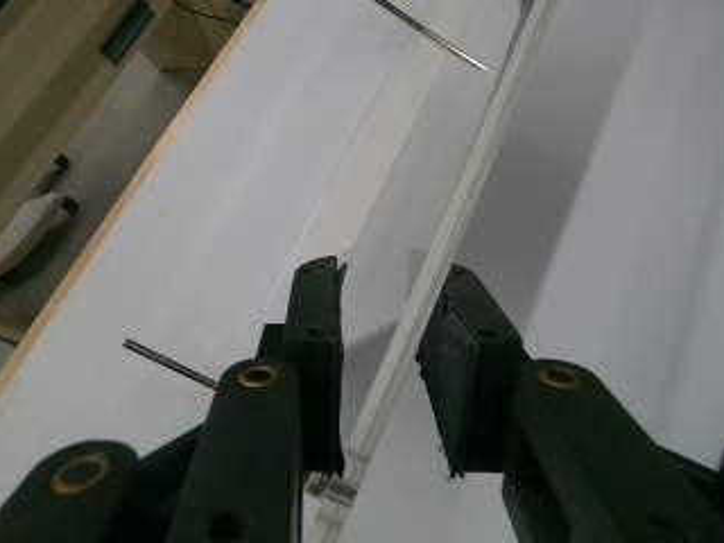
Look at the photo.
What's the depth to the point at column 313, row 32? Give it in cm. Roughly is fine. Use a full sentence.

Along the camera's viewing axis, the point at column 313, row 32 is 46 centimeters out.

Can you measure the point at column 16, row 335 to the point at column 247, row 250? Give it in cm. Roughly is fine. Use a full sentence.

The distance from the point at column 16, row 335 to the point at column 247, row 250 is 127 centimeters.

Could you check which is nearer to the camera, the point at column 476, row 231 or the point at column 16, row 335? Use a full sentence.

For the point at column 476, row 231 versus the point at column 16, row 335, closer to the camera is the point at column 476, row 231.

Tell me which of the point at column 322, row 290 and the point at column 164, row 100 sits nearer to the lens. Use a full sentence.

Between the point at column 322, row 290 and the point at column 164, row 100, the one more in the foreground is the point at column 322, row 290.

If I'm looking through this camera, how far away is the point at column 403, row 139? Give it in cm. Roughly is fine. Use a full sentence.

The scene depth at the point at column 403, row 139 is 34 centimeters.

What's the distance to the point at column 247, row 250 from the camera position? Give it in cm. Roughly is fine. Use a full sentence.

The scene depth at the point at column 247, row 250 is 36 centimeters.

